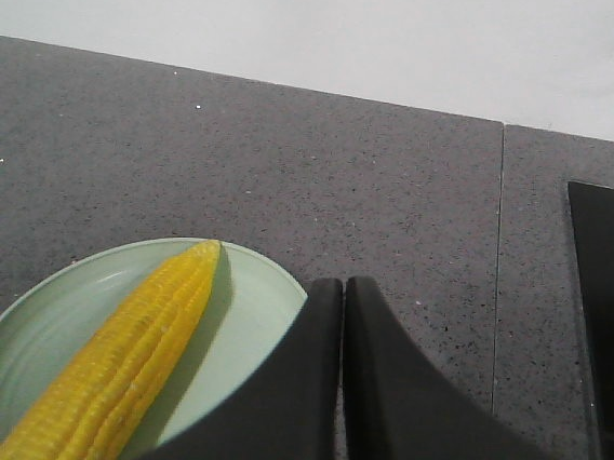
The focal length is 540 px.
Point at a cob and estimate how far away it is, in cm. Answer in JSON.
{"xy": [88, 414], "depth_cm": 25.3}
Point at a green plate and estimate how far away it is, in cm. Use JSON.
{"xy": [255, 302], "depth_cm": 36.5}
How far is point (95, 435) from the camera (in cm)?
25.1
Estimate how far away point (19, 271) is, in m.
0.391
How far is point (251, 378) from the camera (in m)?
0.078
